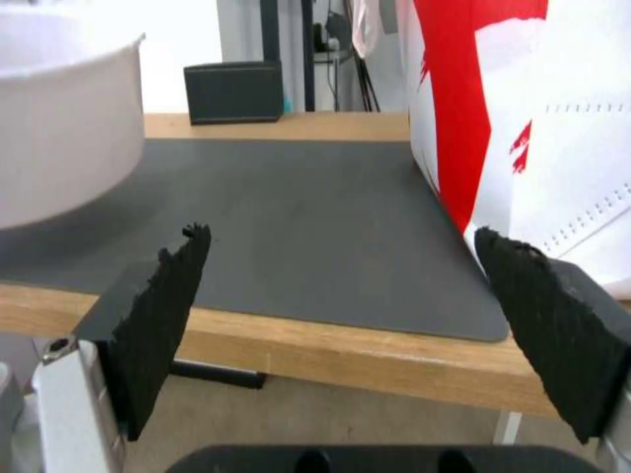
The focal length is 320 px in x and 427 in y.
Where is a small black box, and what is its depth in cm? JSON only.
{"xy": [229, 92], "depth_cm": 70.2}
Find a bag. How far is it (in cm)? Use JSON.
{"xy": [518, 86], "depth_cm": 18.3}
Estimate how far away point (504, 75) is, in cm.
18.4
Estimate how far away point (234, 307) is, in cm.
21.9
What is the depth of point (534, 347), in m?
0.10
